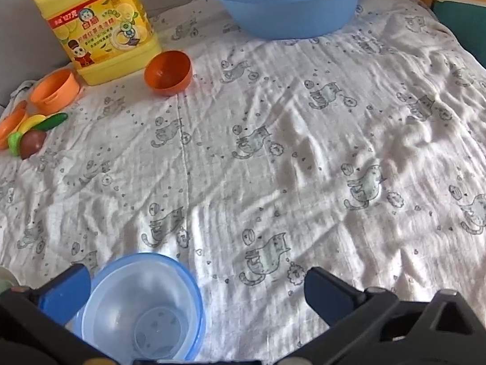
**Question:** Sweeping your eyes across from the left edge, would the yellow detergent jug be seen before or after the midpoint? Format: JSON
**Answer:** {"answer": "before"}

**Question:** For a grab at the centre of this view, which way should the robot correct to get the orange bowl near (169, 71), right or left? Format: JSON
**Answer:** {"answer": "left"}

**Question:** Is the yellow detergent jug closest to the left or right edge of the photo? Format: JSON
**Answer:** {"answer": "left"}

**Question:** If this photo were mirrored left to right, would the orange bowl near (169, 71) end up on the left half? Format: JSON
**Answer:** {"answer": "no"}

